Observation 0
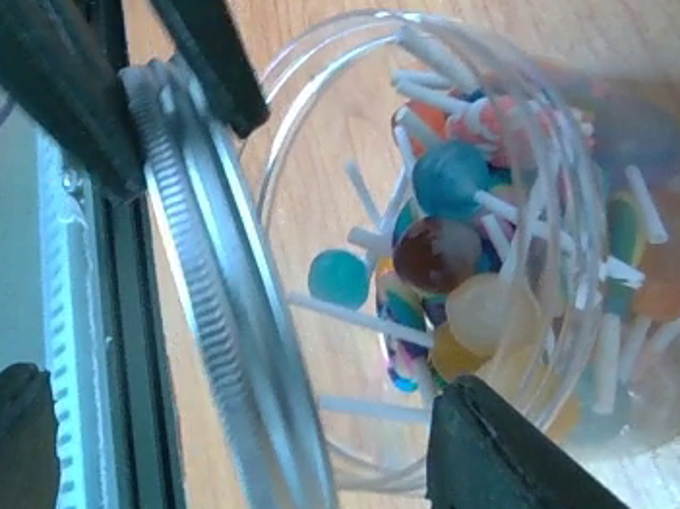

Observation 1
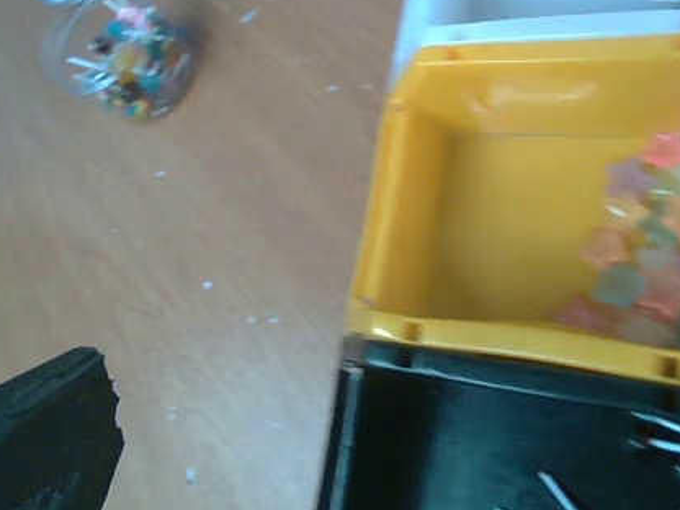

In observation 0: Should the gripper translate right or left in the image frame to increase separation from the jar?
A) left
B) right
A)

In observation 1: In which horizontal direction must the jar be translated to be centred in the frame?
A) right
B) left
A)

